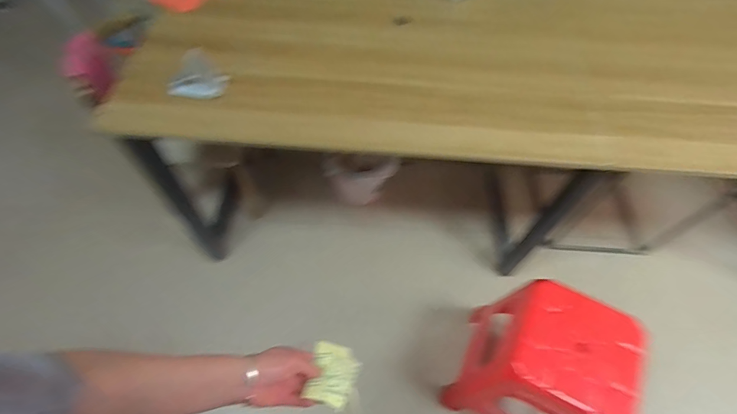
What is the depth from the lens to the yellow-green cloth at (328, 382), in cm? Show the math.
Edges: (335, 343), (335, 411)
True span across the view ≈ 9.8 cm
Span in the image = 411 - 343 = 68 px
Focal length ≈ 380 px
Distance from the camera = focal length * true span / span in the image = 380 * 9.8 / 68 = 54.8 cm
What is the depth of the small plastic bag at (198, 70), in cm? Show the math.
Edges: (171, 79), (229, 79)
True span across the view ≈ 14.2 cm
Span in the image = 229 - 171 = 58 px
Distance from the camera = focal length * true span / span in the image = 380 * 14.2 / 58 = 93.0 cm
